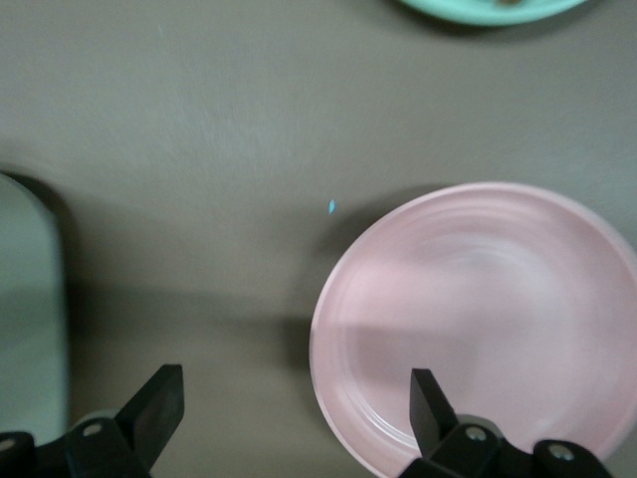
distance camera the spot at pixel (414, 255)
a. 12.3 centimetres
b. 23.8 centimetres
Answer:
b.
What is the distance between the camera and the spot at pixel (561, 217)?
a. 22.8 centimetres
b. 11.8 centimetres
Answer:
a.
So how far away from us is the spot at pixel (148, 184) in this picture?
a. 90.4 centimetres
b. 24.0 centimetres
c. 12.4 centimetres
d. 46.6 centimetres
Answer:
b.
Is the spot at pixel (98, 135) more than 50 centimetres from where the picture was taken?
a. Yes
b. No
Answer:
b.
